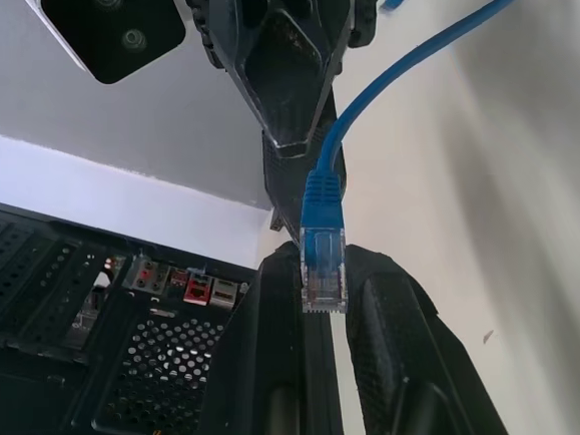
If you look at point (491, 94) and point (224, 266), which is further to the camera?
point (224, 266)

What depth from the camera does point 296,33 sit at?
0.278ft

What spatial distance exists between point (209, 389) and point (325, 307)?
0.034 m

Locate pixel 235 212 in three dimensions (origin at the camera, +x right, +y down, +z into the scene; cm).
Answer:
(-11.6, -0.9, 85.1)

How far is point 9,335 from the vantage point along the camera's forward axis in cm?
24.5

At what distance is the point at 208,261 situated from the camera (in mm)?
356

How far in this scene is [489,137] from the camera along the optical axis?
0.207m

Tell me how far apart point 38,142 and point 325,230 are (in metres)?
0.876

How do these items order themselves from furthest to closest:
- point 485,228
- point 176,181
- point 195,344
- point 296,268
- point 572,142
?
point 176,181 → point 195,344 → point 485,228 → point 572,142 → point 296,268

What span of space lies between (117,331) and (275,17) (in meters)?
0.251

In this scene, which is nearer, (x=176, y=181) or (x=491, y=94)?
(x=491, y=94)

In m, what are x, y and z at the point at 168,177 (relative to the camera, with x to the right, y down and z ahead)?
(-0.253, -0.083, 0.828)

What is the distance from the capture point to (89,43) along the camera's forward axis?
5.00 inches

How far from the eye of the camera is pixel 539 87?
180 millimetres

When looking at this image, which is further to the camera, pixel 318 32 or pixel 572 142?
pixel 572 142

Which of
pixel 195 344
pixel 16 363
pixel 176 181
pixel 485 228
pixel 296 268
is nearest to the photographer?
pixel 296 268

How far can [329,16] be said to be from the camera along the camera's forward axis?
0.087m

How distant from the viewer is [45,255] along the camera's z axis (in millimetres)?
300

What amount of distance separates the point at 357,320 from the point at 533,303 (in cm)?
10.6

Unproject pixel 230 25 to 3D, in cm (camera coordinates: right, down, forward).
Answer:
(-1.3, -4.2, 8.7)

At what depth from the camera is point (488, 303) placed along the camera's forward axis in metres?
0.172

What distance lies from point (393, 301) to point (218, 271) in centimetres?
29.3

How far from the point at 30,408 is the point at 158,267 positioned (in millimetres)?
136
